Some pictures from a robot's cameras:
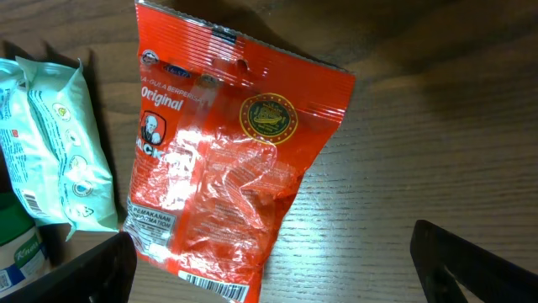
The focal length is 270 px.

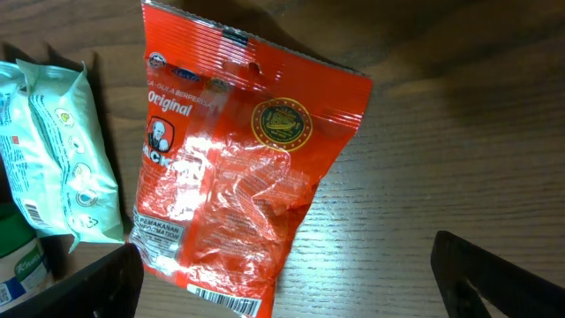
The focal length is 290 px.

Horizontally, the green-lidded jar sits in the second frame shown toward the left.
